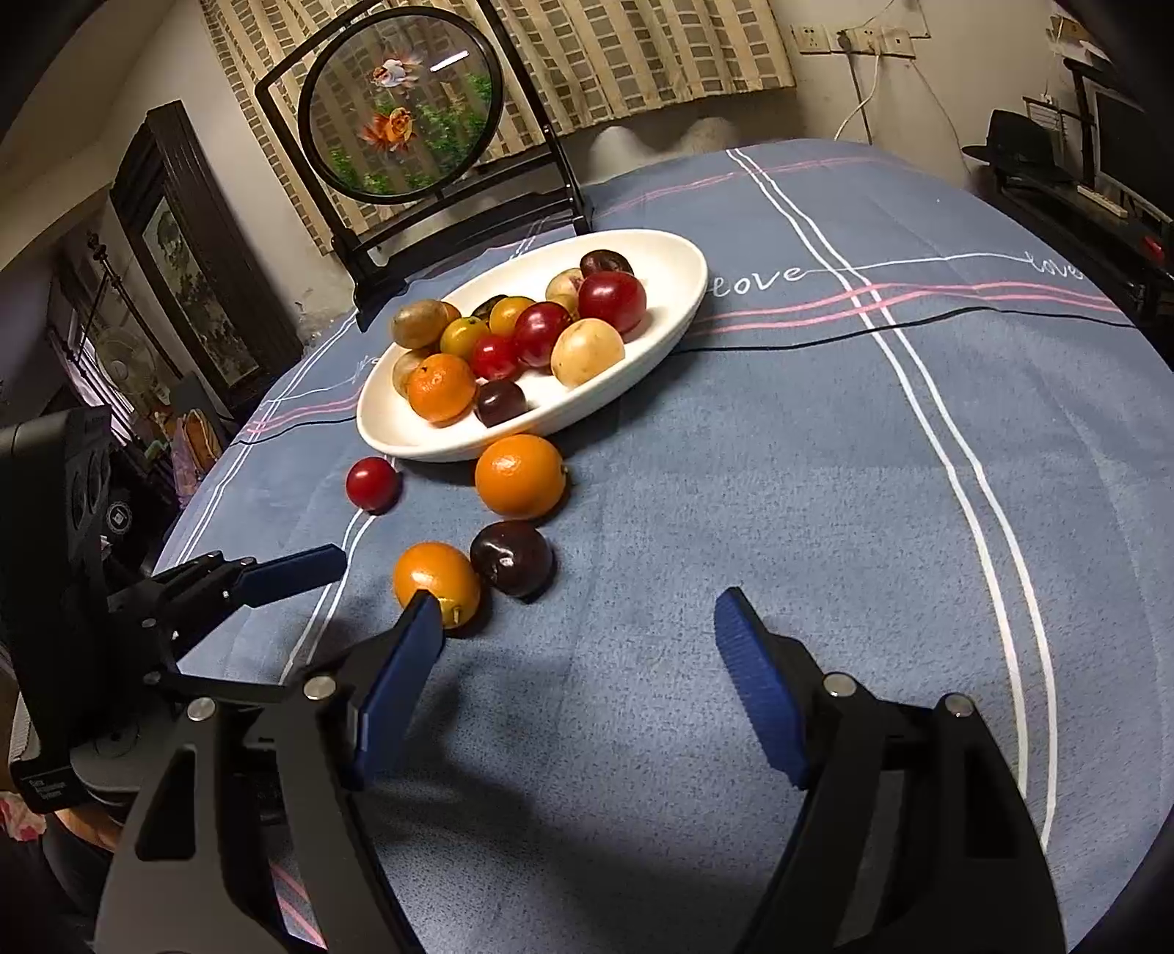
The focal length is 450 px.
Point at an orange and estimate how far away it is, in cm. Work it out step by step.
Location: (519, 475)
Edges: (475, 477), (566, 477)
Apparent span = 566 - 475 = 91 px
Real span ≈ 3.9 cm
Depth = focal length × real span / apparent span = 450 × 3.9 / 91 = 19.3 cm
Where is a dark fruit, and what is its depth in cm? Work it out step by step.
Location: (511, 555)
Edges: (483, 528), (543, 585)
Apparent span = √((543 - 483)² + (585 - 528)²) = 83 px
Real span ≈ 3.2 cm
Depth = focal length × real span / apparent span = 450 × 3.2 / 83 = 17.3 cm
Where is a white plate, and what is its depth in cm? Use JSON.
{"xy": [670, 266], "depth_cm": 28.4}
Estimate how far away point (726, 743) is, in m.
0.109
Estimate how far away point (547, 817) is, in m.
0.110
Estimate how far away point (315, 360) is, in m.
0.537
